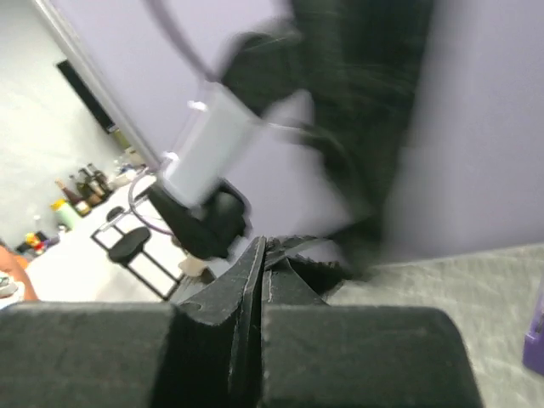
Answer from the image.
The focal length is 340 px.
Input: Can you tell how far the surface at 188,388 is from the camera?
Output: 0.039m
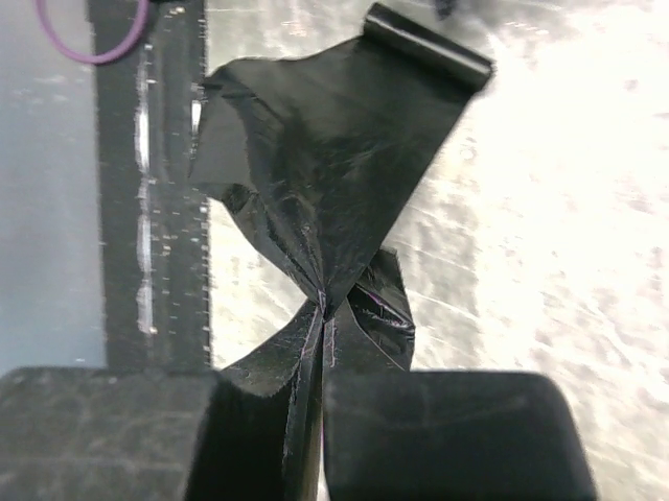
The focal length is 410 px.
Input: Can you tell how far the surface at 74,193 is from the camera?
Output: 0.431m
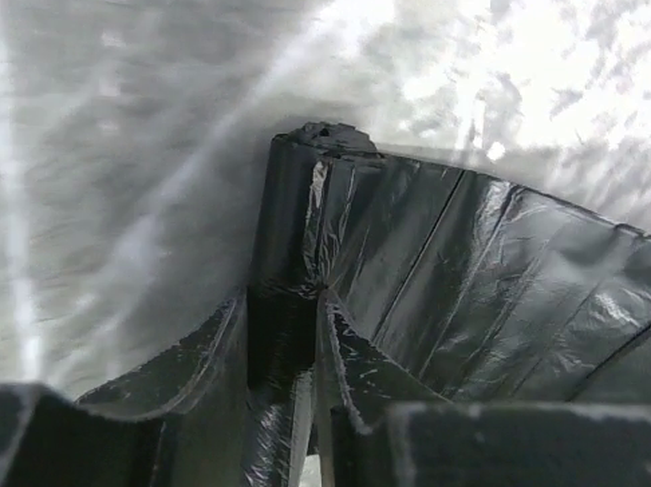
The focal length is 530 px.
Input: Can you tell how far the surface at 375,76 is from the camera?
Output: 0.145m
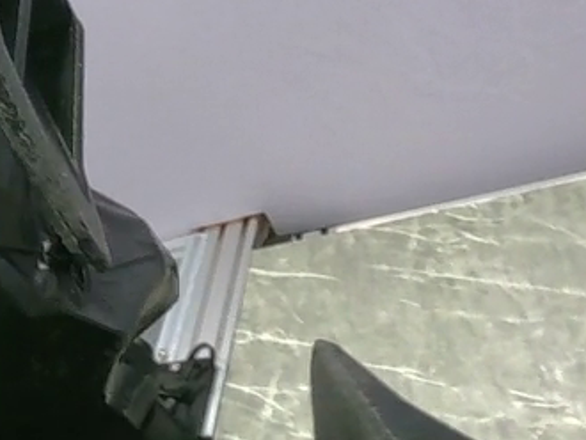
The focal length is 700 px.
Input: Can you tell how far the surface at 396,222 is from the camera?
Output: 0.715m
